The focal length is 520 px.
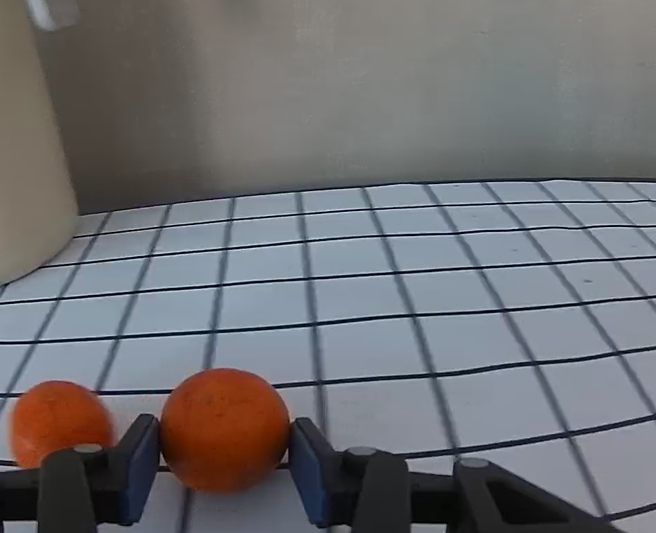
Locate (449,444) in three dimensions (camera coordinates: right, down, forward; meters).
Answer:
(0.047, 0.063, 0.179)

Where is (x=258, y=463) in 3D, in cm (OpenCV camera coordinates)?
(-1.8, 5.3, 13.2)

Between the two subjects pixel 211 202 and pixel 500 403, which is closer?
pixel 500 403

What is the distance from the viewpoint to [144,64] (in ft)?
1.16

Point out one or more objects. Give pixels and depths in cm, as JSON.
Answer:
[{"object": "white cloth", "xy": [479, 279], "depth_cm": 27.1}, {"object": "larger orange", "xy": [224, 430], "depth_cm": 13.0}]

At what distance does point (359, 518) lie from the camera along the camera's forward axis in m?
0.07

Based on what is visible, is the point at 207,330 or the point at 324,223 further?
the point at 324,223

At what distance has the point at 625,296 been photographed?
0.25 metres

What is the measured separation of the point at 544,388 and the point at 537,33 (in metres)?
0.30

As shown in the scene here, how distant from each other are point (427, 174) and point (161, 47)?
23.0cm

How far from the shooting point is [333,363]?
21.9cm

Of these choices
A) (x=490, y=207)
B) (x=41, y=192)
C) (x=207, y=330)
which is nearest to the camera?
(x=207, y=330)

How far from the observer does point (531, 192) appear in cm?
37.2

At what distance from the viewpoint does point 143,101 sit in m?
0.37

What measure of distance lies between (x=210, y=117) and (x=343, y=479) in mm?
336

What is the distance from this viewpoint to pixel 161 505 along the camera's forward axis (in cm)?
15.5

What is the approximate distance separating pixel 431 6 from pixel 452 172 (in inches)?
5.33

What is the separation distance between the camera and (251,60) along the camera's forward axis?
1.192 feet
